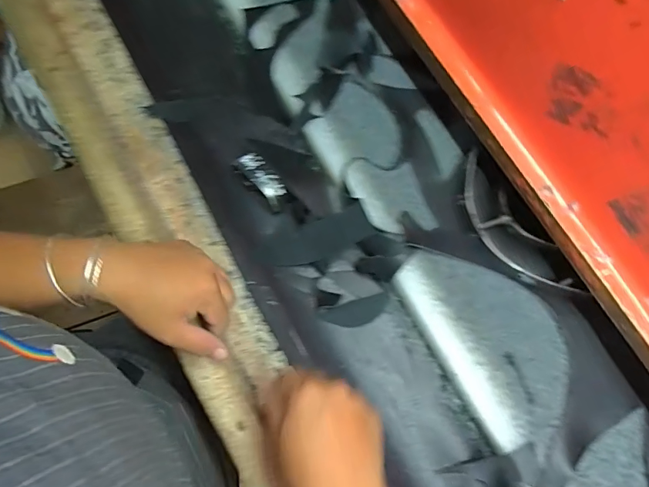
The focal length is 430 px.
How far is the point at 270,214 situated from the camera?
48.9 cm

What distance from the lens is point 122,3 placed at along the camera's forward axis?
0.584 meters

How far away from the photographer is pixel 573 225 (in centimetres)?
41.5

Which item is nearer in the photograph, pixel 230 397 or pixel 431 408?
pixel 230 397

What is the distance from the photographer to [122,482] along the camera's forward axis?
0.235m

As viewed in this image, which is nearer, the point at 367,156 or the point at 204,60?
the point at 367,156

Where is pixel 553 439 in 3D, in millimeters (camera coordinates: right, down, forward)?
(227, 194, 430)

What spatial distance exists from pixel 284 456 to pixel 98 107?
0.423 metres

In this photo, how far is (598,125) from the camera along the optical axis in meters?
0.352

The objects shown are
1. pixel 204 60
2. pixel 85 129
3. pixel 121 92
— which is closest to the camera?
pixel 85 129

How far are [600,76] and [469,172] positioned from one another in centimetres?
15.4

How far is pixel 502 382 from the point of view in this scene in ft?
1.459

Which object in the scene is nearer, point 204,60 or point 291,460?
point 291,460

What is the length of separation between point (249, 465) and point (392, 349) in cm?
18.6

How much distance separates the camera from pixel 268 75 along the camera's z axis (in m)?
0.514

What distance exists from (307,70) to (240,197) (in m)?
0.171

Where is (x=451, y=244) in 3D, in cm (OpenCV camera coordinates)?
(13.5, 0.1, 46.3)

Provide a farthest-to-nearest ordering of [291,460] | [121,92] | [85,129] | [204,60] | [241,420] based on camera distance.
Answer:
1. [204,60]
2. [121,92]
3. [85,129]
4. [241,420]
5. [291,460]

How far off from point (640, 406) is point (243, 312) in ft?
1.380

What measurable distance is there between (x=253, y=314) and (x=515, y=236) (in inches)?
11.51

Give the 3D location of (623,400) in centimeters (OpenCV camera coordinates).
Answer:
(30.7, 16.1, 44.5)

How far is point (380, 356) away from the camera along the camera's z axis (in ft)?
1.561

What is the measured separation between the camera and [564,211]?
417mm
